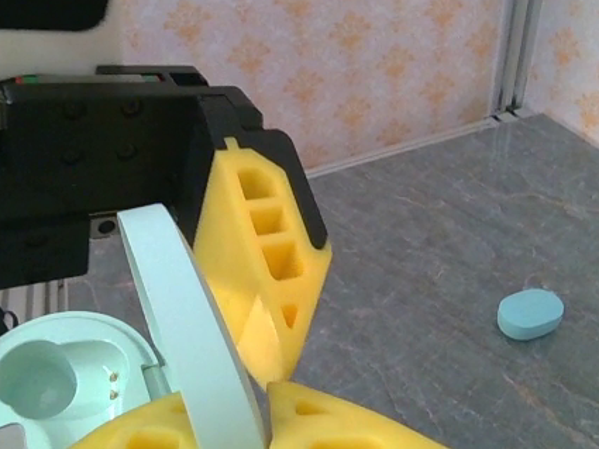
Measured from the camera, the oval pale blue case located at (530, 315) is 52.4 cm away.
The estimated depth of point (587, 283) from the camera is 58.1 cm.
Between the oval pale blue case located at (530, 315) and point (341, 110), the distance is 41.7 cm.
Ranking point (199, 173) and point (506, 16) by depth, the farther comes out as point (506, 16).
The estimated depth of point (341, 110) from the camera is 81.9 cm.
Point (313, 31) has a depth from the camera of 72.9 cm.
